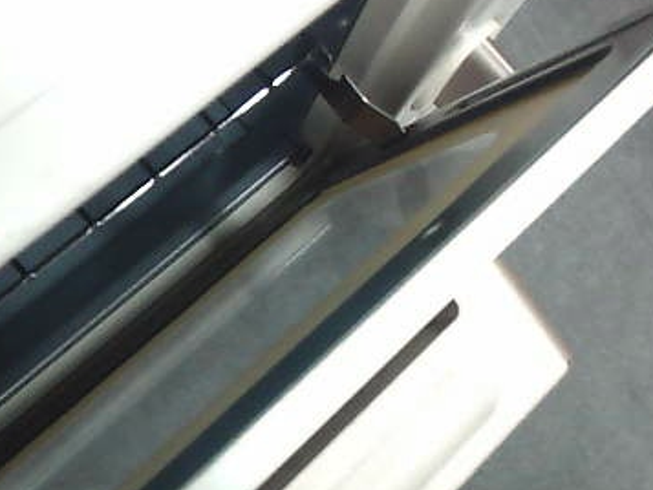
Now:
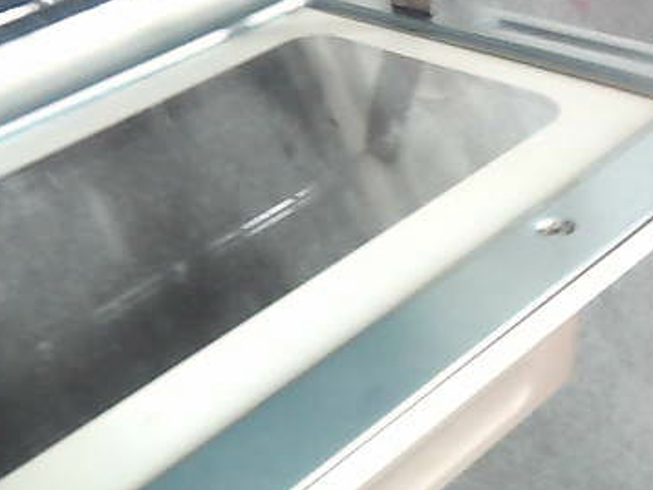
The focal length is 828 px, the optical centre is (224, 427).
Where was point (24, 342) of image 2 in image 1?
out of view
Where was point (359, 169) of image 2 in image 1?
hidden
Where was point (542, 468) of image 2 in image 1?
out of view
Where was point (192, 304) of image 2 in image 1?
out of view
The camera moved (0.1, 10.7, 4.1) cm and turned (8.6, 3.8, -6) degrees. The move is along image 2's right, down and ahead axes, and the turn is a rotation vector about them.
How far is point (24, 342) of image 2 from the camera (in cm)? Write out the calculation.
Same point in image 1: out of view, so can't triangulate
Depth ≈ 22.0 cm
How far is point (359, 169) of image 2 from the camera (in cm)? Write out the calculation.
Same point in image 1: hidden, so can't triangulate
Depth ≈ 23.0 cm
